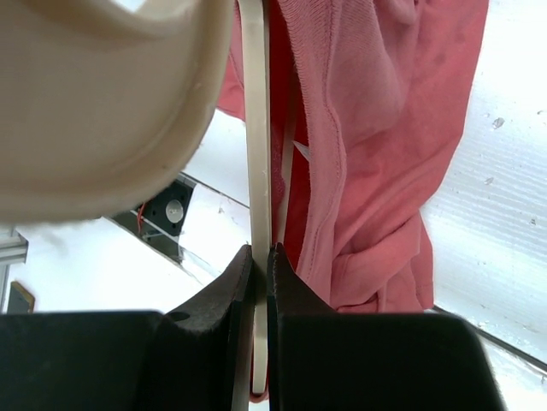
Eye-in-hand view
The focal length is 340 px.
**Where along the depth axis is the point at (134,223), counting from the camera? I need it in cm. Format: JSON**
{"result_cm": 49.6}

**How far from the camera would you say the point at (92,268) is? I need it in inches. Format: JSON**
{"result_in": 21.7}

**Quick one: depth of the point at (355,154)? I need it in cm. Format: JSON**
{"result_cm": 29.2}

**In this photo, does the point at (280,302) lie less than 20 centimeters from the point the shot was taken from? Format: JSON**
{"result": true}

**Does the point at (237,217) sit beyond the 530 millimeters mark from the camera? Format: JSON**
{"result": false}

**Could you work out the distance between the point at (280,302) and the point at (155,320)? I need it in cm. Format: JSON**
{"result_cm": 5.3}

